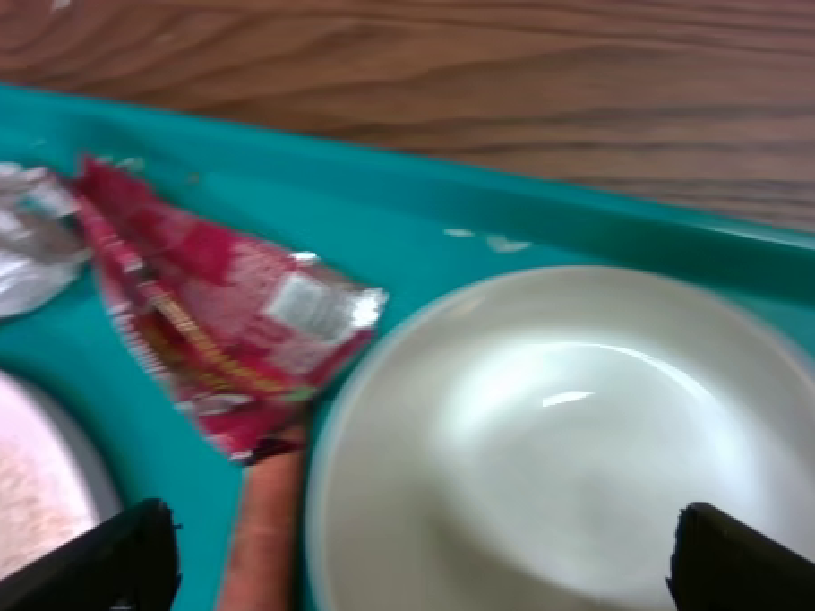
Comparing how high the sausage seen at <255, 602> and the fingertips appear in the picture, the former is lower.
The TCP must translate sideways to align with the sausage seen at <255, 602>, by 2 inches left.
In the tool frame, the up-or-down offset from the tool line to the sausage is 3 inches down.
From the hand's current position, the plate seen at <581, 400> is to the right.
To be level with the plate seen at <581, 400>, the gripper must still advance 3 inches.
